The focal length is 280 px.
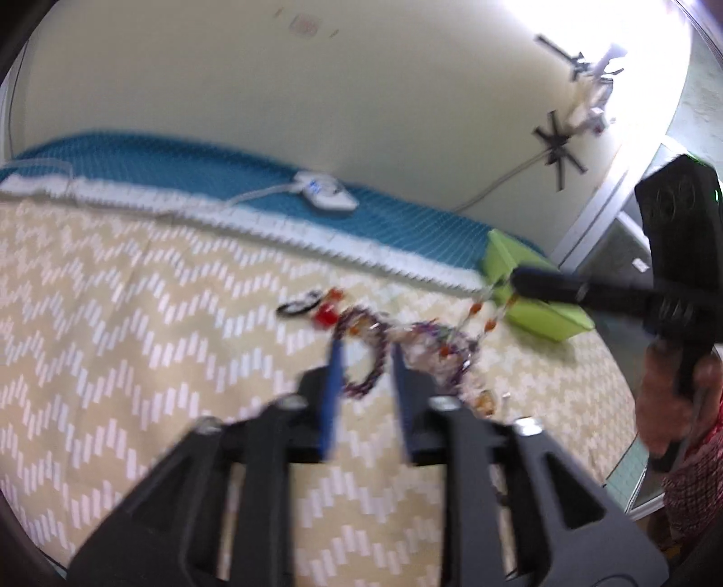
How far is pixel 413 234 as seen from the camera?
37.4 centimetres

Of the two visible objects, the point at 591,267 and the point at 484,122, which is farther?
the point at 591,267

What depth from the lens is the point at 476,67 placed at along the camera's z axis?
0.960 feet

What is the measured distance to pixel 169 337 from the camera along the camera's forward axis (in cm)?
13.2

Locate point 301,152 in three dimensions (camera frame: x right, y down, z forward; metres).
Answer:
(-0.088, -0.186, 0.349)

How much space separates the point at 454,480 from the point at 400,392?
0.038 meters

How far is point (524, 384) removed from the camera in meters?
0.232

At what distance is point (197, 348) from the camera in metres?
0.138

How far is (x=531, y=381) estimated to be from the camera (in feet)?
0.785

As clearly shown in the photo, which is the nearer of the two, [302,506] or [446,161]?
[302,506]

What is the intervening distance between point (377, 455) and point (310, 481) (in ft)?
0.138

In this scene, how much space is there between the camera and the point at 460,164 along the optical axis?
16.35 inches

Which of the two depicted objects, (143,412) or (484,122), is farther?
(484,122)

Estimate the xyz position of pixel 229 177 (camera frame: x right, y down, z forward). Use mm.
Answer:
(-167, -133, 296)

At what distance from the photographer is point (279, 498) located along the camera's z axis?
44mm

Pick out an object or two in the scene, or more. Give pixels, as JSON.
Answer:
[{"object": "bedspread", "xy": [113, 316]}, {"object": "thin beaded strand", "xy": [477, 312]}]

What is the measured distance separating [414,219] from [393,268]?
163mm
